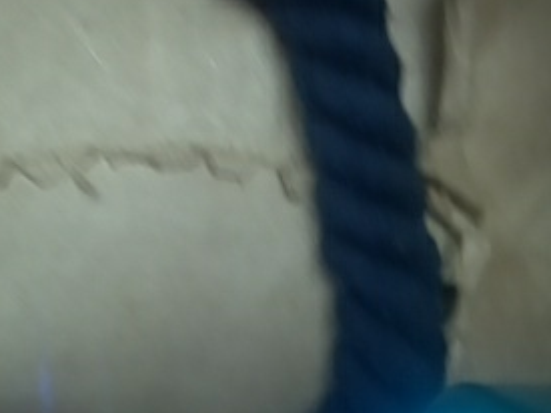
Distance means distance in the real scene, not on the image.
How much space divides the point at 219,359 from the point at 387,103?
52mm

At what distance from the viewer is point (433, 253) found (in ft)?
0.375

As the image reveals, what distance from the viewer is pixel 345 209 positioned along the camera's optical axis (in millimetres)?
114

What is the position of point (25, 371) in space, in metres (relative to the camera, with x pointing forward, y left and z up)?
(0.114, 0.045, -0.030)

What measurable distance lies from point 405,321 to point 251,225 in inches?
1.21

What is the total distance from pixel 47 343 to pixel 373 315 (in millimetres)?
57

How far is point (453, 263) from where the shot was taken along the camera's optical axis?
0.401ft

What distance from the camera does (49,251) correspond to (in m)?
0.116

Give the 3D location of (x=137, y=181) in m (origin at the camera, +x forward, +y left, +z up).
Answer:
(0.119, 0.025, 0.005)

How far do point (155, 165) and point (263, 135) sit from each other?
0.020m

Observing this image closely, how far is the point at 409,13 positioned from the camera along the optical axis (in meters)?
0.126

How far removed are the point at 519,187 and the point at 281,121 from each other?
4.3 centimetres

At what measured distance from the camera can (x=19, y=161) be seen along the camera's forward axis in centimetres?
11.5

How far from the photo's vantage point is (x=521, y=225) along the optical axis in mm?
126

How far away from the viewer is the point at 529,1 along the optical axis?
0.404 feet

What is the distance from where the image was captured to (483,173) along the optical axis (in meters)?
0.124

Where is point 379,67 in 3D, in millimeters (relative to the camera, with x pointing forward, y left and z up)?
(110, -16, 22)

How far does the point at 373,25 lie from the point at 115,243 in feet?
0.187
